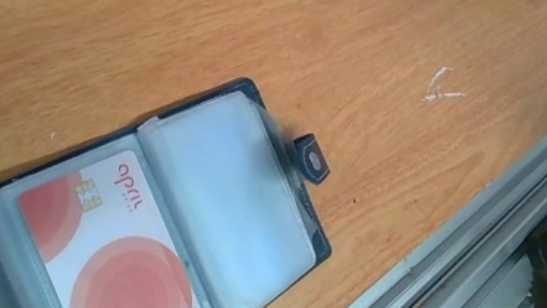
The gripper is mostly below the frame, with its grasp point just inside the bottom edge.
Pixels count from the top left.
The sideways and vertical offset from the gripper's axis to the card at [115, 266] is 6cm to the left and 9cm down.
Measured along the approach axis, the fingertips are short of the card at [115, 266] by 10cm.
